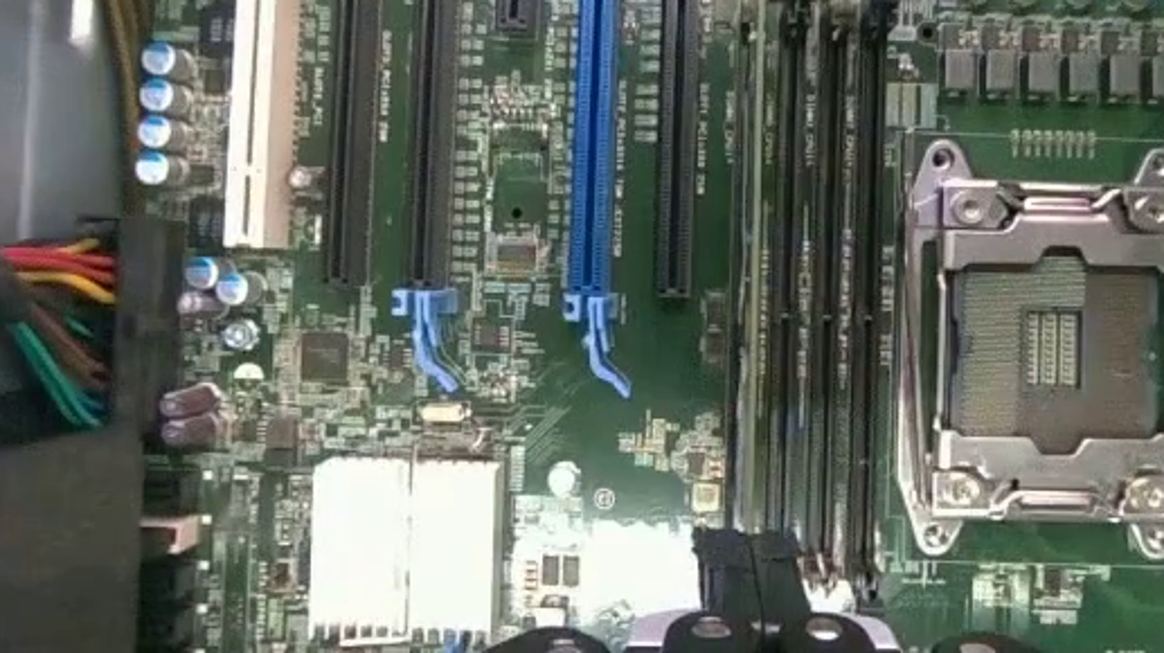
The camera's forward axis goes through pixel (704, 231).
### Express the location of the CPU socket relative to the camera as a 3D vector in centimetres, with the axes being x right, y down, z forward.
8.7, 3.2, 22.0

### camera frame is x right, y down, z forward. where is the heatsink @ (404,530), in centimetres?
-7.3, 7.2, 21.3

